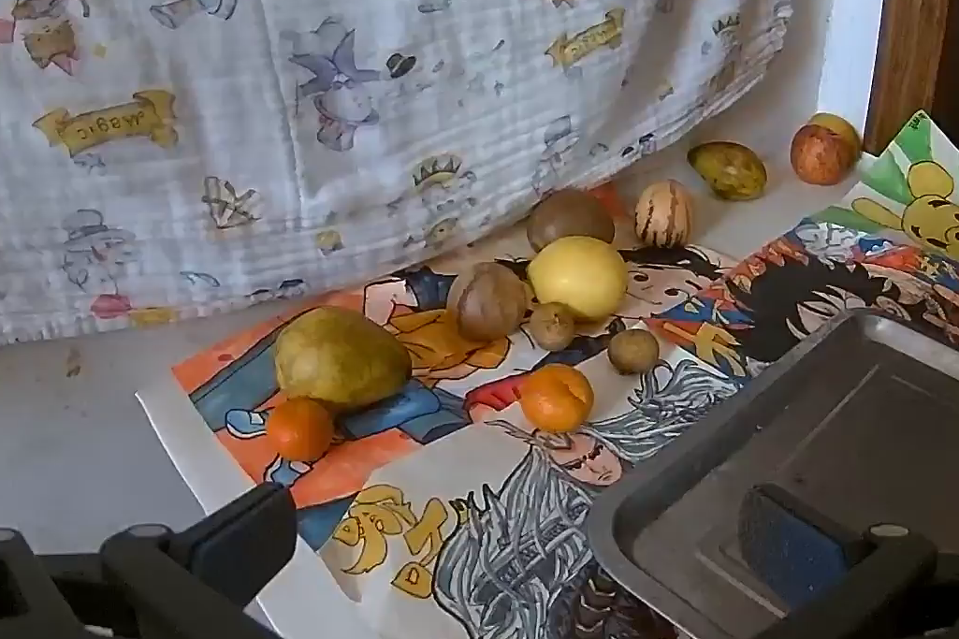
Prompt: In a per-half count of items, which half's total, right or left, does the printed cloth at [275, 3] add to?
Response: left

Prompt: Where, left or right, would the green-yellow fruit at [332, 357] be in a top-bottom flipped copy of the picture?
Response: left

